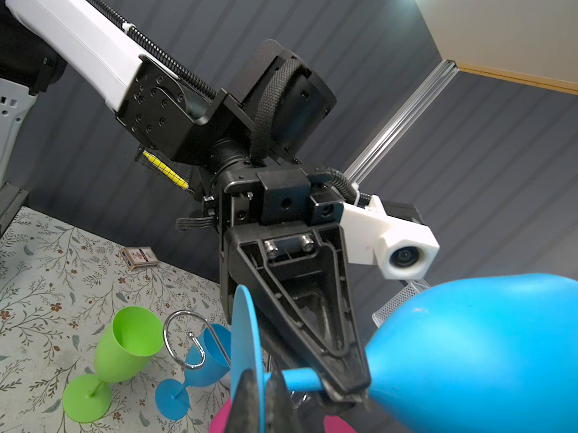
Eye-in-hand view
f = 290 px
For the spot at [21, 199] versus the spot at [116, 96], closer to the camera is the spot at [116, 96].
